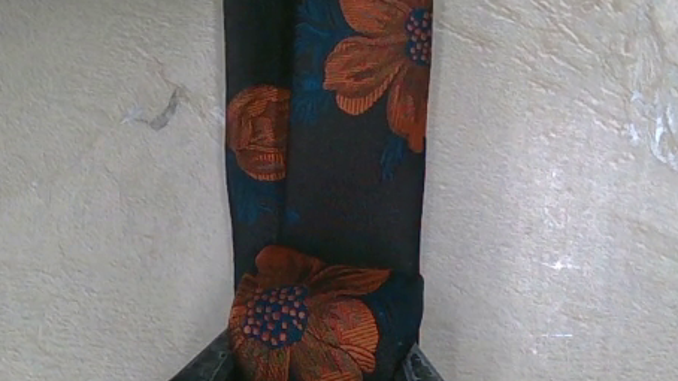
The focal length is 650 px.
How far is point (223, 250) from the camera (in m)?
0.158
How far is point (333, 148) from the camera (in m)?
0.150
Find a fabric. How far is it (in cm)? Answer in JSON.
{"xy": [327, 2], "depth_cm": 15.1}
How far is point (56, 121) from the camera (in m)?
0.159
